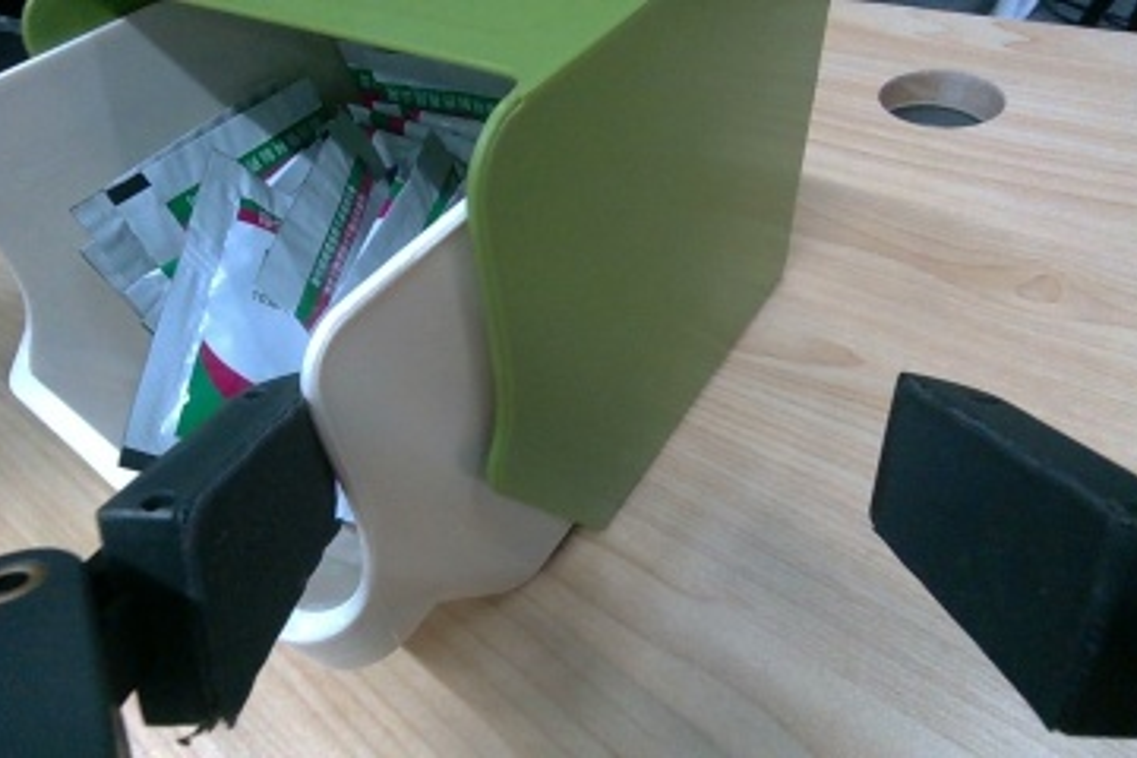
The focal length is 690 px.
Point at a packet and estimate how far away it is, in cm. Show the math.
Location: (134, 213)
Endpoints: (105, 275), (306, 79)
Size in the image = sqrt((306 - 105)^2 + (275 - 79)^2) = 281 px
Physical size ≈ 7.6 cm
Depth = focal length * physical size / size in the image = 690 * 7.6 / 281 = 18.7 cm
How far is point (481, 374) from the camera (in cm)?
11.3
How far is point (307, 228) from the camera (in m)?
0.165
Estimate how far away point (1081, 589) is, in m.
0.065
